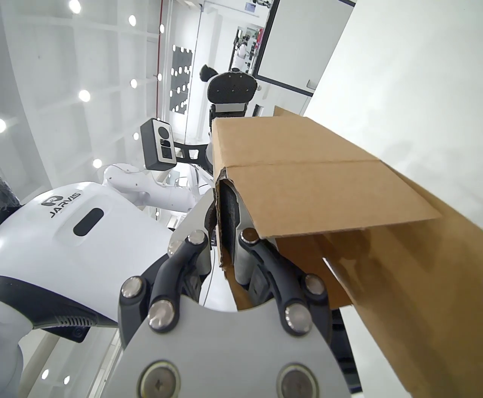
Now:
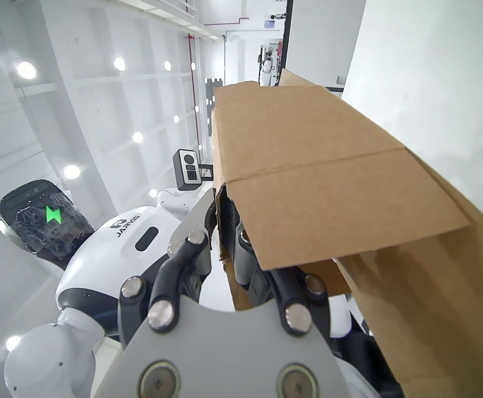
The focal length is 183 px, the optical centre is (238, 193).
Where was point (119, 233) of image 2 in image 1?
[53, 212]
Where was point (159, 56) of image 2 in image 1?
[123, 7]
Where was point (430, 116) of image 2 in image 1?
[389, 138]
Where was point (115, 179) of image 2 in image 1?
[50, 142]
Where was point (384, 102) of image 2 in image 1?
[350, 116]
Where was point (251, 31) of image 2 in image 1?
[231, 8]
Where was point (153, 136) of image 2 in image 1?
[103, 97]
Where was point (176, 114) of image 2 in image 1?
[134, 77]
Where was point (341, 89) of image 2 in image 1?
[310, 94]
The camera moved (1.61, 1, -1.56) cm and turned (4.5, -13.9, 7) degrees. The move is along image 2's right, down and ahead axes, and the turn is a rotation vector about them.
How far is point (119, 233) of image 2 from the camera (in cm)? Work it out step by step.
Match in image 1: (53, 212)
Lens distortion: too large to triangulate
Depth ≈ 37.5 cm
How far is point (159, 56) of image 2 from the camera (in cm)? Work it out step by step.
Match in image 1: (123, 7)
Lens distortion: too large to triangulate
Depth ≈ 534.9 cm
